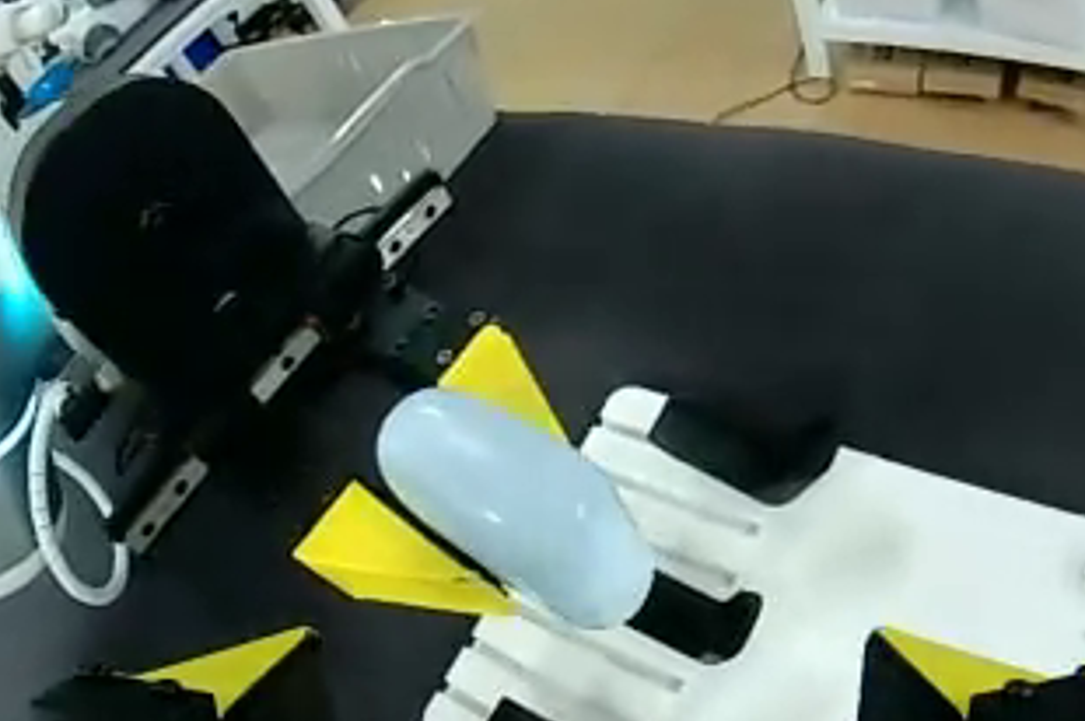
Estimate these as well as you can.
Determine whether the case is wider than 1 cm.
yes
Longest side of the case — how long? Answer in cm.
5.6 cm
